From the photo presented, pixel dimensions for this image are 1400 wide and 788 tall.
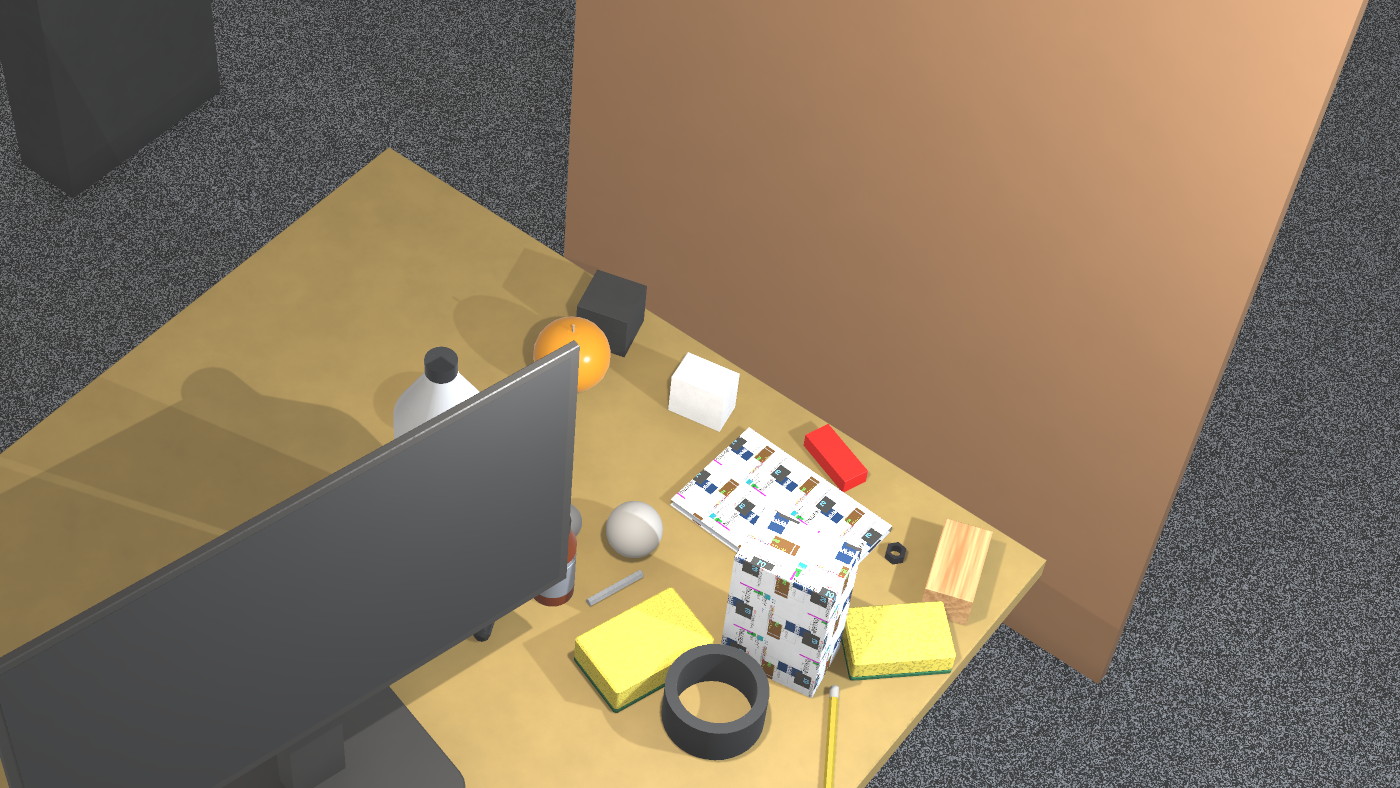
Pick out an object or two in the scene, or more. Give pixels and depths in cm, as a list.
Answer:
- block (957,568): 232.3 cm
- cube (614,309): 248.3 cm

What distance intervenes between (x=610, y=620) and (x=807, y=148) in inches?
30.30

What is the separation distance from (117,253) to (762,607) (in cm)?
158.1

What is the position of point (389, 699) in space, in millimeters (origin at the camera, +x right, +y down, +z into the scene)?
(-292, 287, 2216)

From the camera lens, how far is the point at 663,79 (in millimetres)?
2885

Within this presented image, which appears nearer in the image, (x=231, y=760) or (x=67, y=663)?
(x=67, y=663)

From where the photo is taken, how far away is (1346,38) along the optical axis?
2.214m

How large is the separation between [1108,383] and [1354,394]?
2.858ft

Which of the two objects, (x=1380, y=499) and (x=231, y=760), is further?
(x=1380, y=499)

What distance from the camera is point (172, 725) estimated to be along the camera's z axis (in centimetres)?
190.0

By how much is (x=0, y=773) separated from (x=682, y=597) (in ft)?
2.171

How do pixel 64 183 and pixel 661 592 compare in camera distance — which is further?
pixel 64 183

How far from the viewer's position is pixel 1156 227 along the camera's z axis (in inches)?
99.10

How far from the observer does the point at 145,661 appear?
5.946ft

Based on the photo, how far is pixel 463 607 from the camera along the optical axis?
2.091m

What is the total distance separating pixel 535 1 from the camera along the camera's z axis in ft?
12.601

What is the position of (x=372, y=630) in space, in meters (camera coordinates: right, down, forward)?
(-0.280, 0.202, 2.011)

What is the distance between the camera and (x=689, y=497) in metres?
2.393
